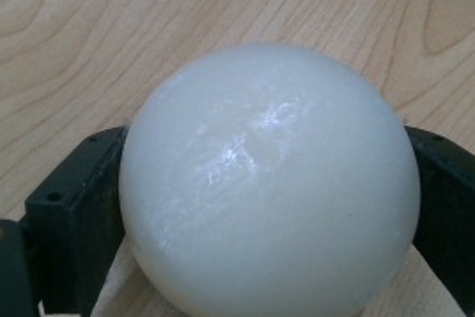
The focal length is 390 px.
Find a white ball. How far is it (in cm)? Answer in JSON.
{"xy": [270, 183], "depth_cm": 6.8}
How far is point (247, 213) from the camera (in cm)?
6.7
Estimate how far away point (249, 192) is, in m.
0.07
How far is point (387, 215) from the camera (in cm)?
7.1
